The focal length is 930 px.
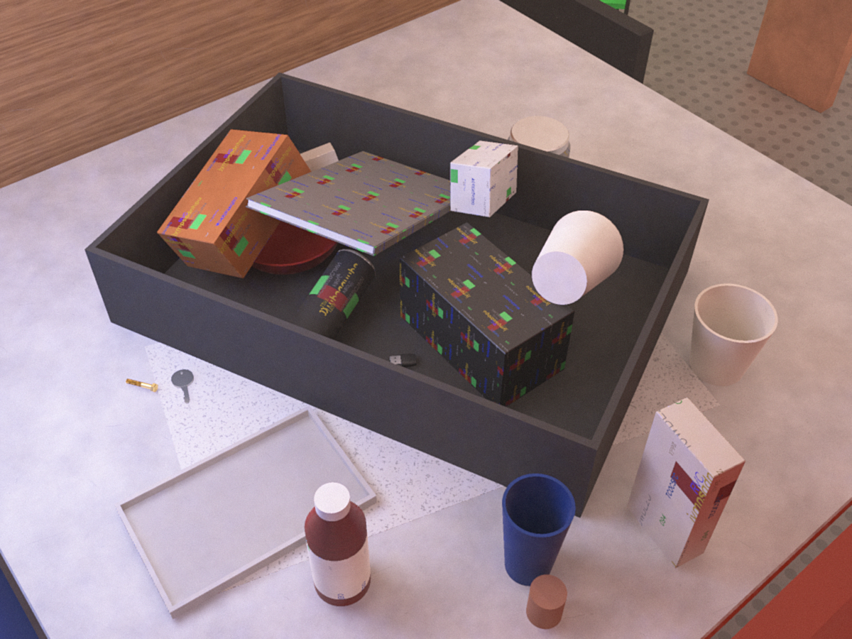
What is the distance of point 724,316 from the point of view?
3.495 ft

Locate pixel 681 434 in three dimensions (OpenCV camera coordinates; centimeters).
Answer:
(22.5, 10.1, 81.3)

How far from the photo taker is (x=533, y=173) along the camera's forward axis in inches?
46.41

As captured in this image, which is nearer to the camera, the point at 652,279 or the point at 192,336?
the point at 192,336

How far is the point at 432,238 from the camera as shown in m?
1.219

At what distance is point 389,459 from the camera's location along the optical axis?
3.231 feet

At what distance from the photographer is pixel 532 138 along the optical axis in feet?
3.982

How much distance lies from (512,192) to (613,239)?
0.564ft

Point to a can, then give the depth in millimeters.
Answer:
(335,294), 1057 millimeters

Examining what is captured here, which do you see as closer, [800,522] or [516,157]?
[800,522]

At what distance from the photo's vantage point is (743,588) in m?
0.888

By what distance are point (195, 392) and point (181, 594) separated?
9.74 inches

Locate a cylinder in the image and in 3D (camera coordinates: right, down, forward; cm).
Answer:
[546, 601], at (10.8, 25.4, 83.4)

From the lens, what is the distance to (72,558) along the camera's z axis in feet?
2.970

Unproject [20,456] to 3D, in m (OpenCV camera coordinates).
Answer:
(-0.432, 0.146, 0.985)

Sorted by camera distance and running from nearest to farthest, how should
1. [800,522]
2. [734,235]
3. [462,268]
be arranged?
1. [800,522]
2. [462,268]
3. [734,235]

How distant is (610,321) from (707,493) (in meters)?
0.351

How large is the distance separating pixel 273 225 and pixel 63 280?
29.1cm

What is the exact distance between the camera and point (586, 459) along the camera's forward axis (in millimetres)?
868
